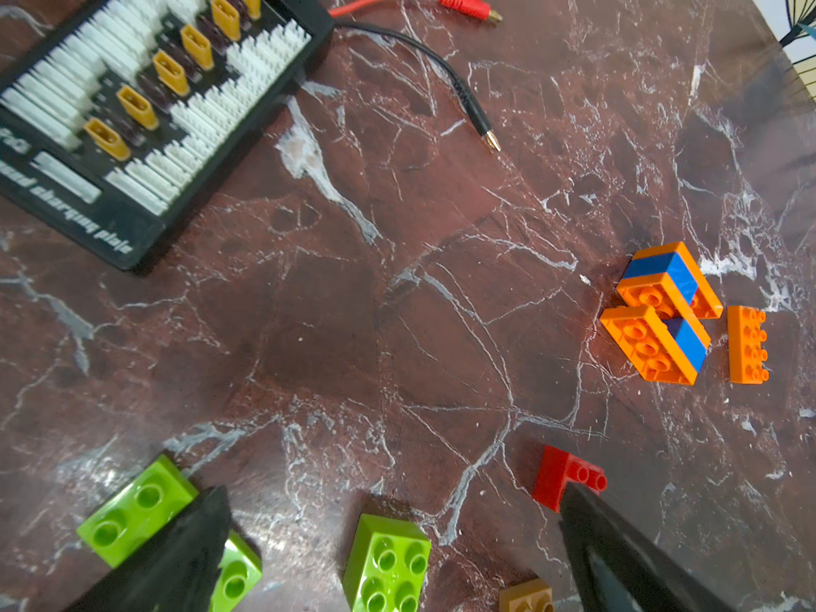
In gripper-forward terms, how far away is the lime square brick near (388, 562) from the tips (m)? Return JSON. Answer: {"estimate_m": 0.026}
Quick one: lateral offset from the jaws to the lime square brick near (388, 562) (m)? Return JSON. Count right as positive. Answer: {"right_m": -0.002}
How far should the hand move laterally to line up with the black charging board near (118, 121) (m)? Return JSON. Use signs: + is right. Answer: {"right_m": -0.103}
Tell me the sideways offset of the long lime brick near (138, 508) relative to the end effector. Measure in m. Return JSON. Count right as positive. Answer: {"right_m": -0.095}
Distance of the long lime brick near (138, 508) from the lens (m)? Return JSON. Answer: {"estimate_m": 0.127}
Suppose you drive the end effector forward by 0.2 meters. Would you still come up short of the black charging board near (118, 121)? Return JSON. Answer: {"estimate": false}
